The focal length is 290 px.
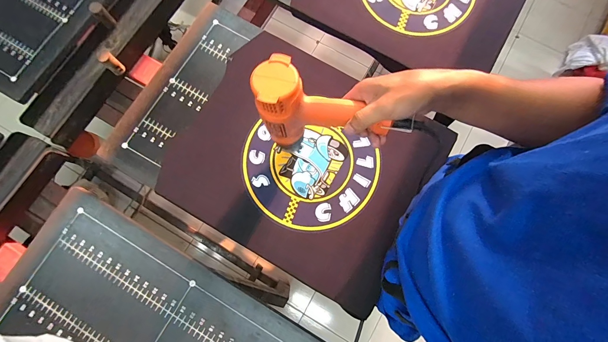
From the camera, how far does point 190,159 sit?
57.7cm

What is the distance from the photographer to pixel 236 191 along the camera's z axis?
56.4 cm

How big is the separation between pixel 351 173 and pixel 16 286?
2.188 feet

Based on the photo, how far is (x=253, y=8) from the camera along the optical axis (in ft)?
2.290

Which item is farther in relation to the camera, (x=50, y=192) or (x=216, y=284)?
(x=50, y=192)

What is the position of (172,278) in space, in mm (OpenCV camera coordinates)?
(-235, 193, 519)

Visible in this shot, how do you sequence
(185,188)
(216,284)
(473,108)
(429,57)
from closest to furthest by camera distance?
(473,108)
(216,284)
(185,188)
(429,57)

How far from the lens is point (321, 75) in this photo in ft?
2.037

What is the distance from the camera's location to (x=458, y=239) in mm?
328

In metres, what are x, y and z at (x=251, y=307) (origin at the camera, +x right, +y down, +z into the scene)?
(-0.093, 0.240, 0.512)

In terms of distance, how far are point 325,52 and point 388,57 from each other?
141mm

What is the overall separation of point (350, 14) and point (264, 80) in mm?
406

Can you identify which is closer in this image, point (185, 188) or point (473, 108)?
point (473, 108)

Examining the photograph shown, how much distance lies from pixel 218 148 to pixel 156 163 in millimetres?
123

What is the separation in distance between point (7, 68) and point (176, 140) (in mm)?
406

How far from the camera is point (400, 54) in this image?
630 mm

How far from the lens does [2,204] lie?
0.559m

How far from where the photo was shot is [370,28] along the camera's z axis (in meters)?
0.633

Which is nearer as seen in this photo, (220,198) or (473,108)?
(473,108)

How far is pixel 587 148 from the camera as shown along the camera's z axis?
240 millimetres

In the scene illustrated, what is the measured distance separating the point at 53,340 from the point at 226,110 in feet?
1.443

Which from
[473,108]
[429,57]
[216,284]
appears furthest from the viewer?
[429,57]

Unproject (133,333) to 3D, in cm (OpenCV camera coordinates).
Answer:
(-30.4, 29.0, 51.7)
